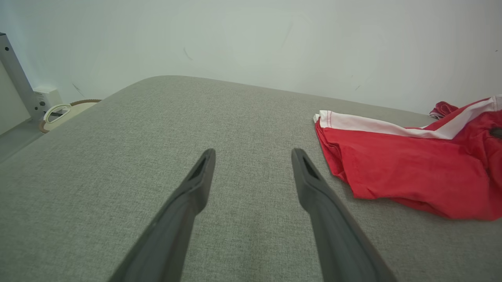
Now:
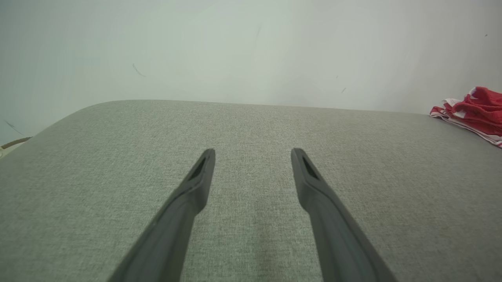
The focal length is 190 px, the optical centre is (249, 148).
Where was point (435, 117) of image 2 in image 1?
[433, 117]
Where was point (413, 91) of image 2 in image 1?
[421, 94]
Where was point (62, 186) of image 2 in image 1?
[156, 117]
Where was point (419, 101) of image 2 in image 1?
[426, 104]
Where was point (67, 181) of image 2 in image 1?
[158, 116]
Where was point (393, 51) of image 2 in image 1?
[405, 57]
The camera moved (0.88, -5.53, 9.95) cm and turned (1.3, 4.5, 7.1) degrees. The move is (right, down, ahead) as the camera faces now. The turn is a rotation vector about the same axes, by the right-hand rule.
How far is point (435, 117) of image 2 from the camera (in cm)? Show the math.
Same point in image 1: (433, 117)
Lens distortion: too large to triangulate
Depth by eye ≈ 38.7 cm
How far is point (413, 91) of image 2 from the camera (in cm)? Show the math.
Same point in image 1: (421, 94)
Lens distortion: too large to triangulate
Depth by eye ≈ 51.8 cm
